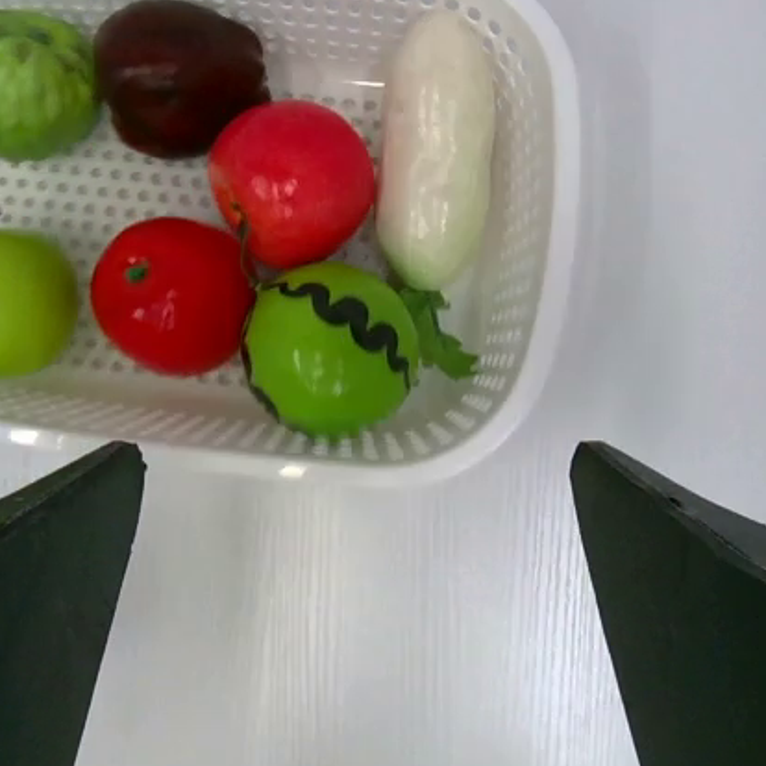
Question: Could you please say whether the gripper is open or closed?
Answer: It's open.

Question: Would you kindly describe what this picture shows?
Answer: A white perforated basket holding shiny, artificial-looking fruits and vegetables in red, green, dark brown and white sits on a pale surface, with two dark gripper fingers at the lower edges.

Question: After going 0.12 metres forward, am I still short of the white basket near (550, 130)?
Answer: yep

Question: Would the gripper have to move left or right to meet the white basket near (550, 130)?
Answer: right

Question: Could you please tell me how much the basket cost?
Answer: I'm sorry, but the photo doesn't show what the basket cost.

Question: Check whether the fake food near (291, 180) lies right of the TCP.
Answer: nope

